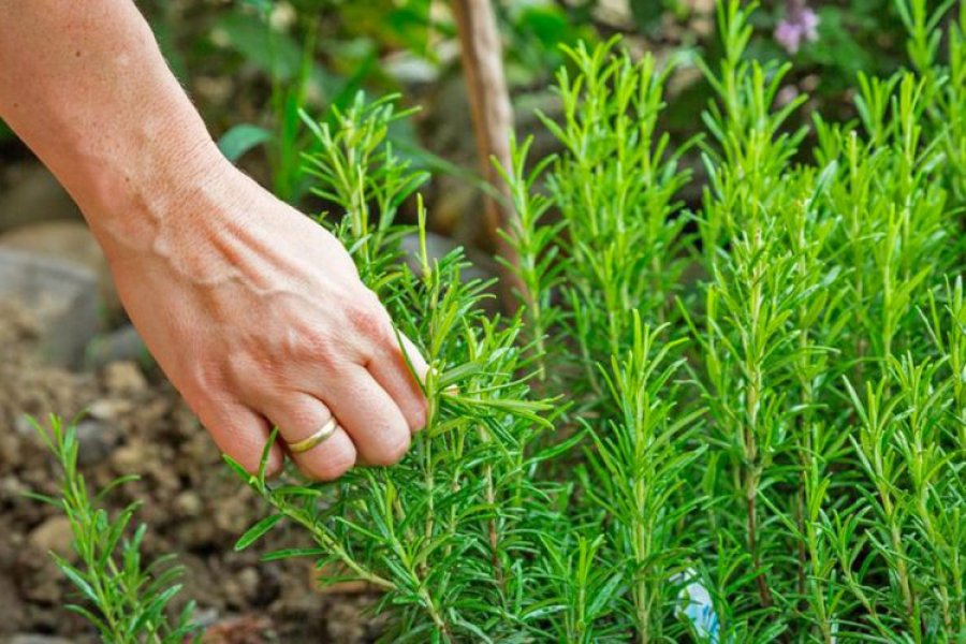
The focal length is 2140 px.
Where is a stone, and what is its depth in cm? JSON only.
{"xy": [117, 348], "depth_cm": 116.0}
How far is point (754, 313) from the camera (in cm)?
59.7
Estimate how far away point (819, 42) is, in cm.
100.6
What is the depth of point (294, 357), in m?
0.57
